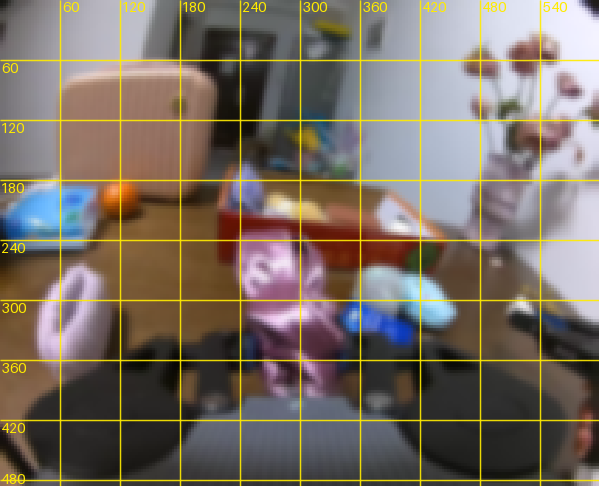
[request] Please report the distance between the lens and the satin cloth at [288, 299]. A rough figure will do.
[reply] 123 millimeters
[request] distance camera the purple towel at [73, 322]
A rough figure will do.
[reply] 143 millimeters
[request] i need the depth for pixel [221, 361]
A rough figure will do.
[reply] 80 millimeters
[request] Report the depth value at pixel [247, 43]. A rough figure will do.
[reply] 3552 millimeters
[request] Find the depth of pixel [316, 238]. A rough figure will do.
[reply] 338 millimeters
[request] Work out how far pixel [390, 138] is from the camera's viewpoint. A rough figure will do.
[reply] 1583 millimeters
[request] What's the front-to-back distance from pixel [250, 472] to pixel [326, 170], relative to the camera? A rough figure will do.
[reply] 2016 millimeters
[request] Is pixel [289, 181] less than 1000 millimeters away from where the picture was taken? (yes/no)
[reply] yes
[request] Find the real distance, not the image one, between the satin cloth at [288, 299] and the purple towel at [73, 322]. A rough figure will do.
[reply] 156 millimeters
